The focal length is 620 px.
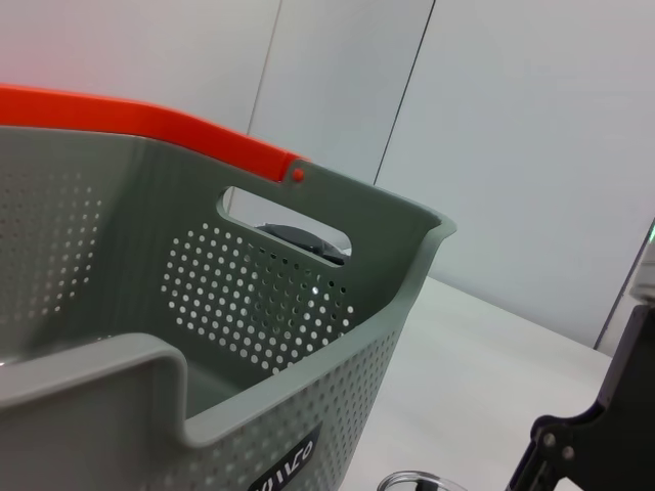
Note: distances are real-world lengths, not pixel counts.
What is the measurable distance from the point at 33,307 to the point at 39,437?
34.9cm

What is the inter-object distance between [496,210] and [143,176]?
0.595 meters

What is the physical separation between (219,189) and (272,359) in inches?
5.21

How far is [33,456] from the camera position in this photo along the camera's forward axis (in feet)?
0.408

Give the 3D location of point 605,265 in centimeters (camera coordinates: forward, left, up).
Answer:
(86.6, -39.1, -2.1)

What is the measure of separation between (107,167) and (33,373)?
13.96 inches

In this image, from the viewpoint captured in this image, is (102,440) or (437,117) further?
(437,117)

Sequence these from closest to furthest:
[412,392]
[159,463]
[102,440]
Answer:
[102,440] → [159,463] → [412,392]

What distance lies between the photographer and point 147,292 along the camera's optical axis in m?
0.490

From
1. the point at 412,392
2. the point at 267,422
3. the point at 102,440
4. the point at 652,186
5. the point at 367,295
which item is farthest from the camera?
the point at 652,186

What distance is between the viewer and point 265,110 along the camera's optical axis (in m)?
0.651

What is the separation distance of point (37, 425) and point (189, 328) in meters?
0.371

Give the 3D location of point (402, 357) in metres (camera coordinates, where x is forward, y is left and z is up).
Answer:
(0.642, -0.084, -0.111)

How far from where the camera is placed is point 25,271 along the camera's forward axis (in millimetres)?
422

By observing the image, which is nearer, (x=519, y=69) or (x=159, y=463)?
(x=159, y=463)

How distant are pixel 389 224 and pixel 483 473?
8.72 inches

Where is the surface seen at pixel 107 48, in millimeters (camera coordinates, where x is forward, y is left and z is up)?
(451, 153, 145)

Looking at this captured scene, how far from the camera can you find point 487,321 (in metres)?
0.834

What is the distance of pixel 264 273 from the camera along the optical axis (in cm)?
45.9

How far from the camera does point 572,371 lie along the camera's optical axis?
75.1 centimetres

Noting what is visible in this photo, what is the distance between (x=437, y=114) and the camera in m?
0.933

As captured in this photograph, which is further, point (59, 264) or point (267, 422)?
point (59, 264)

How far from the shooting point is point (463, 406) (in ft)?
1.905
